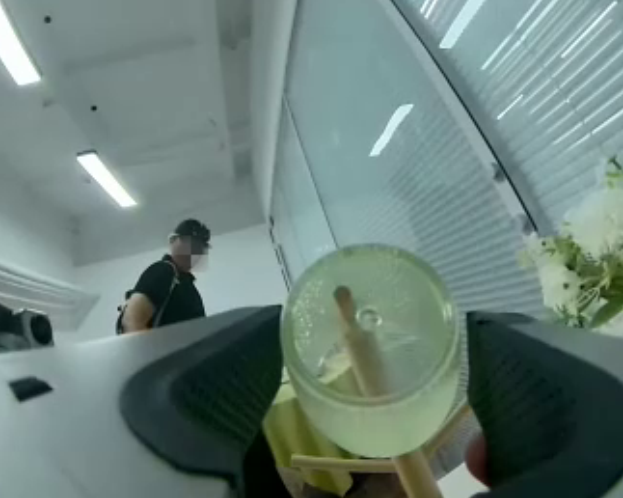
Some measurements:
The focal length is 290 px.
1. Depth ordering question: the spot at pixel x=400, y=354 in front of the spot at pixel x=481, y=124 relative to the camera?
yes
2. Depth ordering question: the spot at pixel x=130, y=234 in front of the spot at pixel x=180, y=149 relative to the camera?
no
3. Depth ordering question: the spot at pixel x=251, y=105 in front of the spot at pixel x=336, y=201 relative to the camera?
no
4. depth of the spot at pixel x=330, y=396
around 0.09 m
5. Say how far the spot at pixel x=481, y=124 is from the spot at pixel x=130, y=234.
around 4.84 m
